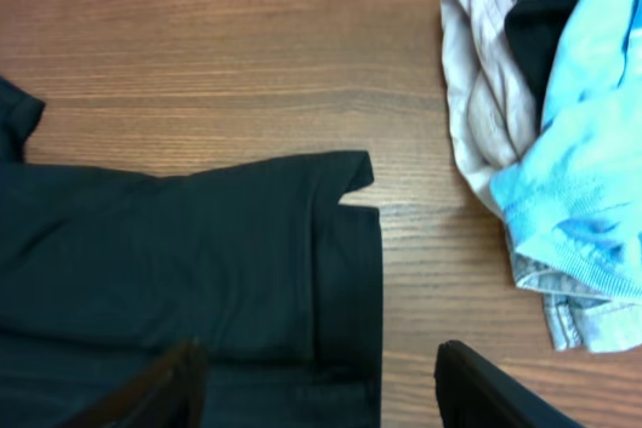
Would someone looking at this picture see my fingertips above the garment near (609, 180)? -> No.
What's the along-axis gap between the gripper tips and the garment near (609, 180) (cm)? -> Estimated 11.0 centimeters.
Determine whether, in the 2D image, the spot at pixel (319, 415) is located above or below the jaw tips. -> In the 2D image, the spot at pixel (319, 415) is below the jaw tips.
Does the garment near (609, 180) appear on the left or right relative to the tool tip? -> Confirmed: right.
